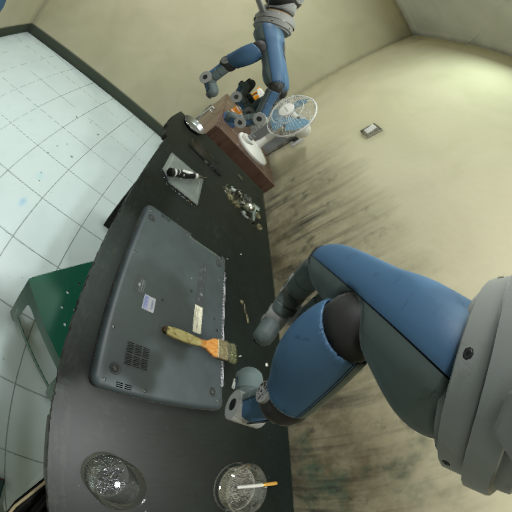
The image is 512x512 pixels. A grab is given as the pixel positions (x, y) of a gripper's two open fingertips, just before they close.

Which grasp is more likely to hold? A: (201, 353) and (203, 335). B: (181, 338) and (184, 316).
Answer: A

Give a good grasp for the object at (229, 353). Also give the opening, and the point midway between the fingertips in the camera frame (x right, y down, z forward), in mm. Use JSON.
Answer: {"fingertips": [[200, 355], [201, 332]], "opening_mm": 42, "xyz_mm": [-93, 150, 378]}

